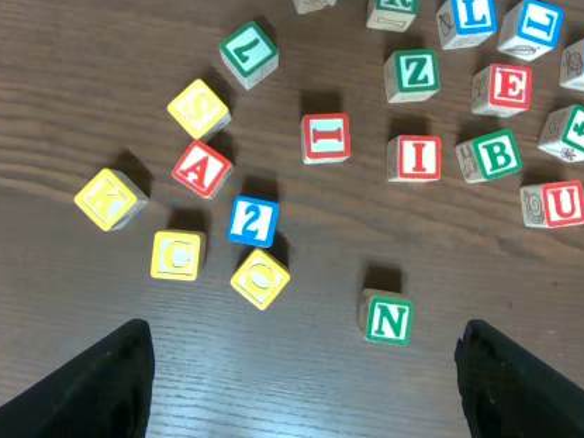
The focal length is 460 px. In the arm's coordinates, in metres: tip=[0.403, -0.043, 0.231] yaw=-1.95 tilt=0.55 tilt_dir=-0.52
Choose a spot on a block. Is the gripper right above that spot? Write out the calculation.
Block: pixel (111, 199)
Spot straight below the gripper: (271, 262)
Gap right in the image ≈ -0.104 m
Gap up in the image ≈ 0.040 m
Image right, in the arm's axes = (cos(yaw), sin(yaw)) = (cos(-1.95), sin(-1.95)) = (-0.370, -0.929)
Image up, in the arm's axes = (-sin(yaw), cos(yaw)) = (0.929, -0.370)
Move = gap right · image right + gap up · image up = -0.104 · (-0.370, -0.929) + 0.040 · (0.929, -0.370) = (0.076, 0.082) m
Goal = tip + move = (0.403, -0.043) + (0.076, 0.082) = (0.479, 0.039) m
Length of the move = √(0.076² + 0.082²) = 0.112 m
Lined up (within 0.02 m)? 0.112 ≥ 0.02, so no
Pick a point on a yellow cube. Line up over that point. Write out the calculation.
Yellow cube: pixel (259, 280)
Spot straight below the gripper: (271, 262)
Gap right in the image ≈ -0.007 m
Gap up in the image ≈ -0.012 m
Image right, in the arm's axes = (cos(yaw), sin(yaw)) = (cos(-1.95), sin(-1.95)) = (-0.370, -0.929)
Image up, in the arm's axes = (-sin(yaw), cos(yaw)) = (0.929, -0.370)
Move = gap right · image right + gap up · image up = -0.007 · (-0.370, -0.929) + (-0.012) · (0.929, -0.370) = (-0.009, 0.011) m
Goal = tip + move = (0.403, -0.043) + (-0.009, 0.011) = (0.394, -0.032) m
Length of the move = √((-0.009)² + 0.011²) = 0.014 m
Lined up before the move (within 0.02 m)? 0.014 < 0.02, so yes
